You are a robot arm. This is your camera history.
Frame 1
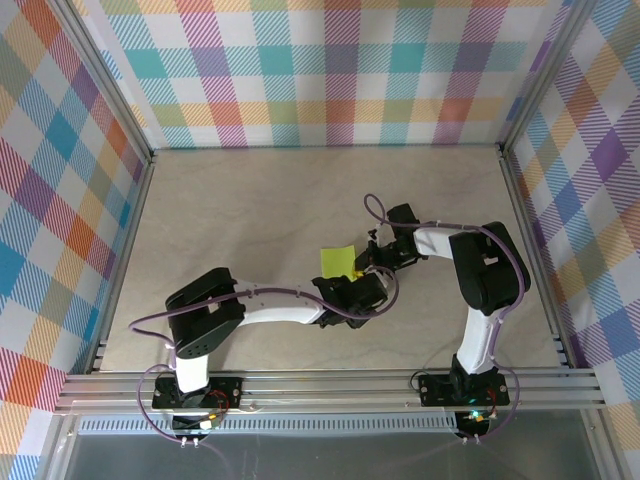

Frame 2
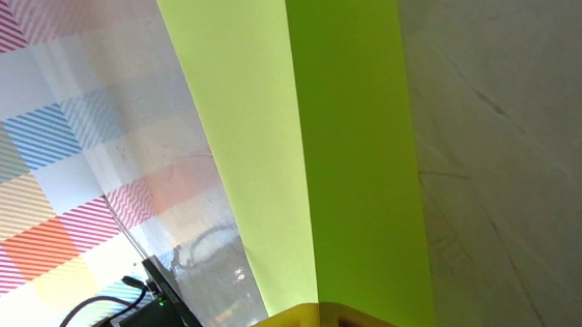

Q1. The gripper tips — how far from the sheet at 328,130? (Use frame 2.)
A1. Around 4.9 cm

